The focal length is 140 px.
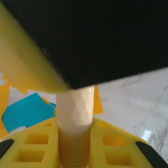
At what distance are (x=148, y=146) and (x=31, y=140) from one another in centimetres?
6.0

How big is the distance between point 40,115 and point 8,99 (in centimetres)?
6.7

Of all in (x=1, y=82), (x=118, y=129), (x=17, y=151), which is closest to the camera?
(x=17, y=151)

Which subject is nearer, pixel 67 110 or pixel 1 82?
pixel 67 110

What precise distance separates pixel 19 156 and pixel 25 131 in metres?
0.018

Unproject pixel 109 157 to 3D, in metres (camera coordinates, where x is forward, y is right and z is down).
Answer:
(0.060, 0.011, 0.032)

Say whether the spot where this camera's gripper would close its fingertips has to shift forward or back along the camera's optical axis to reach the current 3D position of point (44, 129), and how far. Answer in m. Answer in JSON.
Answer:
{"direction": "back", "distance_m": 0.017}

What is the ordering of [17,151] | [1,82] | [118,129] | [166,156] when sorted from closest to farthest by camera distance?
[17,151]
[118,129]
[166,156]
[1,82]

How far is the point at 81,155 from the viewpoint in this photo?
82mm

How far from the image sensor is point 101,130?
78 mm

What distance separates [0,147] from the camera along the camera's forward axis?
62 millimetres

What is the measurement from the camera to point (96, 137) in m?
0.074

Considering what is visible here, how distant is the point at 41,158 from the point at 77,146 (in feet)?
0.077

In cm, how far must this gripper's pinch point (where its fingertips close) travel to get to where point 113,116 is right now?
16.2

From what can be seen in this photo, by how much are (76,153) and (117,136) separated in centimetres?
2.6

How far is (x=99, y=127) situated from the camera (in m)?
0.082

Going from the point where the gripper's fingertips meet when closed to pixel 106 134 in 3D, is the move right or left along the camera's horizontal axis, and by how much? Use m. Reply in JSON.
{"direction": "right", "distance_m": 0.018}

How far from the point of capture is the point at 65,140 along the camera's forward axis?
77mm

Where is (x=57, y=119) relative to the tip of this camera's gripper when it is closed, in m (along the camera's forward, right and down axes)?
(-0.017, -0.009, -0.009)

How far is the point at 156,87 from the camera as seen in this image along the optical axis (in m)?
0.264

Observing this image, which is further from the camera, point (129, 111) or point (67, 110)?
point (129, 111)

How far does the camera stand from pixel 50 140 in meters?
0.068

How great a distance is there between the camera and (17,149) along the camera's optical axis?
63 millimetres

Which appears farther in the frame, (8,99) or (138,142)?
(8,99)

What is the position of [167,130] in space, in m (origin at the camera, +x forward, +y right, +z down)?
(0.241, 0.140, 0.079)

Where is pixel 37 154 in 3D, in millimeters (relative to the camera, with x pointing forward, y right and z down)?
(60, -21, 32)

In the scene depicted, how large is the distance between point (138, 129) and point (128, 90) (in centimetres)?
7.1
